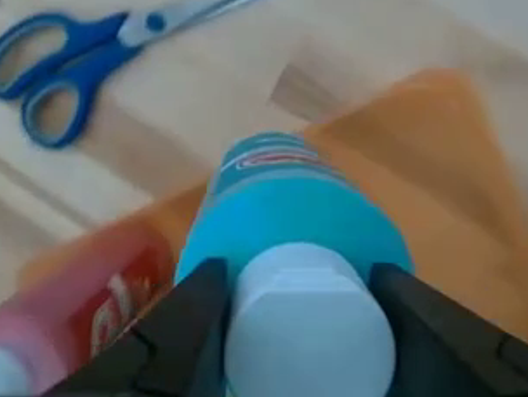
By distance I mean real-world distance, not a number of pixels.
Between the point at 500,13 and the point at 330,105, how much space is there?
0.098 metres

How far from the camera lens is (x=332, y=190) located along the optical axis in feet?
0.375

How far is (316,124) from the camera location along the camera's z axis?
32.3cm

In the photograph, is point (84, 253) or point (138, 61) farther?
point (138, 61)

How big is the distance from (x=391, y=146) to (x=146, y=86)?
0.148 meters

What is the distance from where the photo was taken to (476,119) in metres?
0.305

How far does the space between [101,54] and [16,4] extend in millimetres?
67

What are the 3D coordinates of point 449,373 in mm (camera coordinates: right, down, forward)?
(23, 21, 70)

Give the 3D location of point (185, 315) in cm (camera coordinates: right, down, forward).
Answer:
(-1.1, 1.7, 8.0)

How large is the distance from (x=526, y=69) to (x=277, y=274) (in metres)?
0.258

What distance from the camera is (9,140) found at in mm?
362

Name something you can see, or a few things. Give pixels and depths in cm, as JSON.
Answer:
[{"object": "blue scissors", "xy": [110, 42], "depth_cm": 32.7}]

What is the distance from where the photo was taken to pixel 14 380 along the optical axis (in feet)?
0.707

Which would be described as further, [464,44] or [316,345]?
[464,44]

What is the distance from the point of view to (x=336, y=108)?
31.8cm

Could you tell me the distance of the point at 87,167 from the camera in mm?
356

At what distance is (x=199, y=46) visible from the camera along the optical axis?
1.065 feet

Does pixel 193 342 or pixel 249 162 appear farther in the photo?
pixel 249 162
